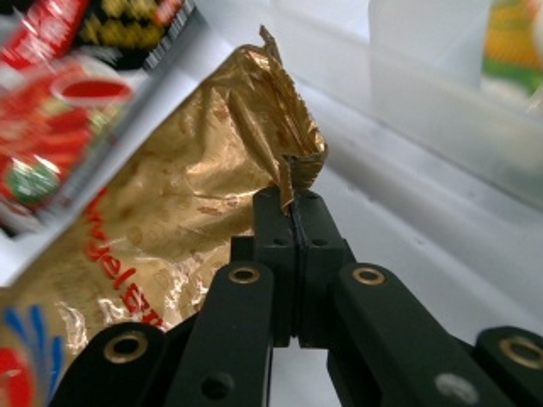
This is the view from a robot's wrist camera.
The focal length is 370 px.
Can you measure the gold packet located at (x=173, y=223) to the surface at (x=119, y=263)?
Around 27 millimetres
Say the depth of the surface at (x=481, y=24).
Around 168 millimetres
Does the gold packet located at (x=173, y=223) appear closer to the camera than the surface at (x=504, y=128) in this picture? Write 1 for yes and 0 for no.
0
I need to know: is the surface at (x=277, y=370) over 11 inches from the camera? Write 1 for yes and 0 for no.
0
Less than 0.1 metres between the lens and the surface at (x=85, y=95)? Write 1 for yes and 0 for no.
0
